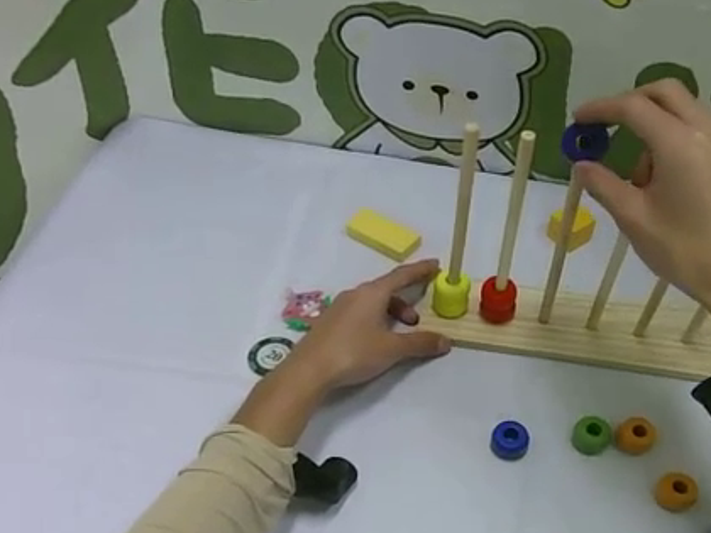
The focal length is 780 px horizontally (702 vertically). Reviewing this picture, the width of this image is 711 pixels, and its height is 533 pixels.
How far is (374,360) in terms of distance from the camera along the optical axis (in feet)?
1.807

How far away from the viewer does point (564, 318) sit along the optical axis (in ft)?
2.009

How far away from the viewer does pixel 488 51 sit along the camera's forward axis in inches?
25.95

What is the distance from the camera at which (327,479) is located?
51.6 centimetres

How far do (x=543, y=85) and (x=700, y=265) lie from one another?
349 mm

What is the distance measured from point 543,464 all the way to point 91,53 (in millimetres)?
523

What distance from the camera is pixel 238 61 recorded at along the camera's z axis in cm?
74.3

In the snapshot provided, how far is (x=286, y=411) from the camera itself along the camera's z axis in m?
0.497

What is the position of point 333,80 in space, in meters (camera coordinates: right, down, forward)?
(-0.016, -0.181, 0.726)

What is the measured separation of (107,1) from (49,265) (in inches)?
9.53

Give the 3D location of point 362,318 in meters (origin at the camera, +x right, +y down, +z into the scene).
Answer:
(0.006, 0.042, 0.558)

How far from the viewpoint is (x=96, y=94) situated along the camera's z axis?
752 mm

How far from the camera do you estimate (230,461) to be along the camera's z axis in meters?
0.453

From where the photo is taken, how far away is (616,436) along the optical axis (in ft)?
1.784

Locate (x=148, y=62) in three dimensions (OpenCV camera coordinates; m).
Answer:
(-0.181, -0.201, 0.768)
